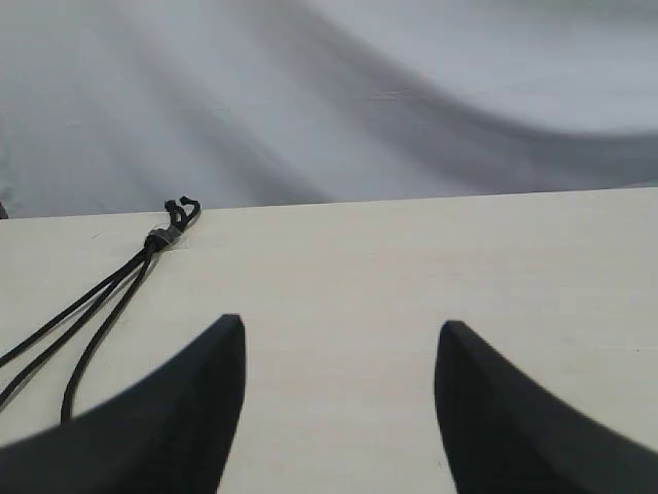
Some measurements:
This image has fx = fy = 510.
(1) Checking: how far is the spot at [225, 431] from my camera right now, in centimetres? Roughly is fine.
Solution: 10 centimetres
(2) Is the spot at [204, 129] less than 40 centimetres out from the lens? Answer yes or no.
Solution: No
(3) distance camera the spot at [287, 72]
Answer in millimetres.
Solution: 855 millimetres
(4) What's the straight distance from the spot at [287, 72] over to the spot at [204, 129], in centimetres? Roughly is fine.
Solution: 19 centimetres
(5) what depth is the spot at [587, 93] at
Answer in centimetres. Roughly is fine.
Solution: 81 centimetres
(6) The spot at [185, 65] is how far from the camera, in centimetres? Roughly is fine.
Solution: 85 centimetres
